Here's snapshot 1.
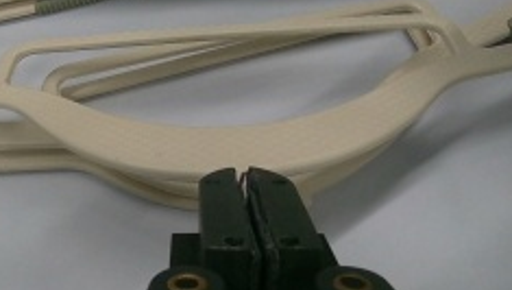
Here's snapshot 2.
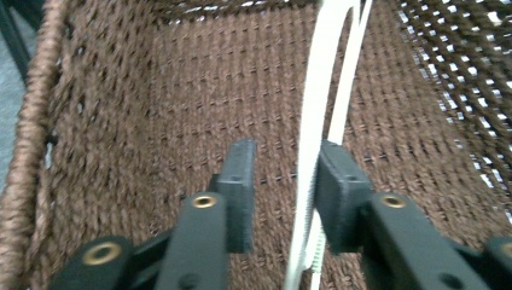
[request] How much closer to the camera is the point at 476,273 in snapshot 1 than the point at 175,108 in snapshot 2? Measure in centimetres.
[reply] 6.9 cm
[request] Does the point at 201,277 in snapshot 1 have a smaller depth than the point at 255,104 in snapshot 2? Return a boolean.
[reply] true
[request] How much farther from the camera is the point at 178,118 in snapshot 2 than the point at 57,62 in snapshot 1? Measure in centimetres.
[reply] 3.1 cm
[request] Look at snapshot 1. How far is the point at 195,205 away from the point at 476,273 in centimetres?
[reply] 9.1 cm
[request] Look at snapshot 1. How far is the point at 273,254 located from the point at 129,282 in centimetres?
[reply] 8.8 cm
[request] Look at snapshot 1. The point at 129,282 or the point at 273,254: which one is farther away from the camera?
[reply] the point at 129,282
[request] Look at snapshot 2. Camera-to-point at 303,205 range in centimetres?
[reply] 9.4 cm
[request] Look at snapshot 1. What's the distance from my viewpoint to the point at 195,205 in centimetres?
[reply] 15.8 cm
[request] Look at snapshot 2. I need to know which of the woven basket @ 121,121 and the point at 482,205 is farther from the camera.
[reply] the point at 482,205
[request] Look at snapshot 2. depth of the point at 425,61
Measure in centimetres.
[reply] 24.2 cm
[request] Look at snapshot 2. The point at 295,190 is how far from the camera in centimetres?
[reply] 19.6 cm
